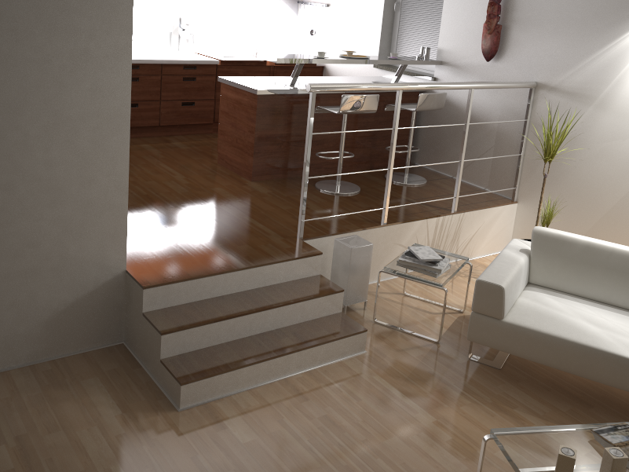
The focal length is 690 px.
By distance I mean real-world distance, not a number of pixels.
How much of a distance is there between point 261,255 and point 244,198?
3.75 ft

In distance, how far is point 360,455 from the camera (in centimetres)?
336

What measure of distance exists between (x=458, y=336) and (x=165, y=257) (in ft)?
6.32

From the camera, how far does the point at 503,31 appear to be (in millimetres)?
5779

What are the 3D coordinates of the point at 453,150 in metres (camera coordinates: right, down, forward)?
(1.32, -0.81, 6.47)

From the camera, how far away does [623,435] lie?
3175 mm

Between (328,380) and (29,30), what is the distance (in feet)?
7.85

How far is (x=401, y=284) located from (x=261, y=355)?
171cm

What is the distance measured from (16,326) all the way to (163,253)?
906 millimetres

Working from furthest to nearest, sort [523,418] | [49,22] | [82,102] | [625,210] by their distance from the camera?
[625,210], [523,418], [82,102], [49,22]

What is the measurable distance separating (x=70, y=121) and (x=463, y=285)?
10.3ft

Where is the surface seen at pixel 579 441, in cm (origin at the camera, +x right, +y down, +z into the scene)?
(118, 91, 318)

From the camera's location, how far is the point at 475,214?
567 centimetres

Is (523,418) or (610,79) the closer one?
(523,418)

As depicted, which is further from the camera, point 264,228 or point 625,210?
point 625,210

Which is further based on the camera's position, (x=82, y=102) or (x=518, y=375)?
(x=518, y=375)

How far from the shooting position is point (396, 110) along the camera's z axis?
15.8ft

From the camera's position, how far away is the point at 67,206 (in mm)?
3627

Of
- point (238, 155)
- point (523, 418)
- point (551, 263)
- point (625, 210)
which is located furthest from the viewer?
point (238, 155)

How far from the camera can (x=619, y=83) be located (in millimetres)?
5022

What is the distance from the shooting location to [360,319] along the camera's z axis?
4646 millimetres

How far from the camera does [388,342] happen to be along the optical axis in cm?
439

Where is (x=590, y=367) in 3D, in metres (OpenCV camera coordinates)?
(1.48, 0.70, 3.78)
